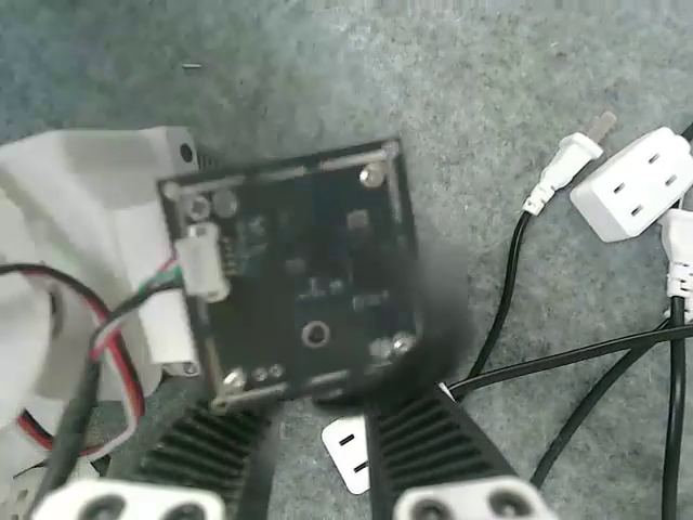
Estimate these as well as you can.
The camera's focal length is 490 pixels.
What depth would a depth sensor at the camera report for the point at [455, 128]? A rough figure will do. Don't use digits. Answer: twenty-three centimetres
What distance is the point at [34, 73] from the camera at? A rough figure will do. Don't use digits. Answer: twenty-four centimetres
Checking: how far is the point at [311, 56] from my camera right now? A rough figure will do. Don't use digits. Answer: twenty-four centimetres
Distance, the point at [602, 470] to the point at [34, 73]? A rough figure will do. Don't use digits. Answer: thirty-three centimetres
what is distance of the point at [602, 470] to the camera
A rough figure will do. Don't use digits. Answer: twenty-three centimetres
